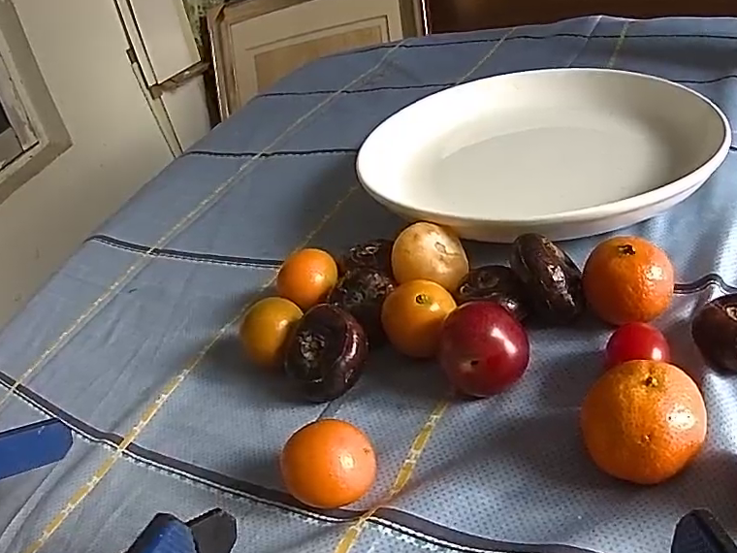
Which way do you tap the big orange at pixel (644, 413), right or left in this view, to open the gap between it and the dark fruit at pixel (326, 351)? right
Which direction, left or right, must x grow across the image so that the big orange at pixel (644, 413) gets a larger x than the dark fruit at pixel (326, 351)? right
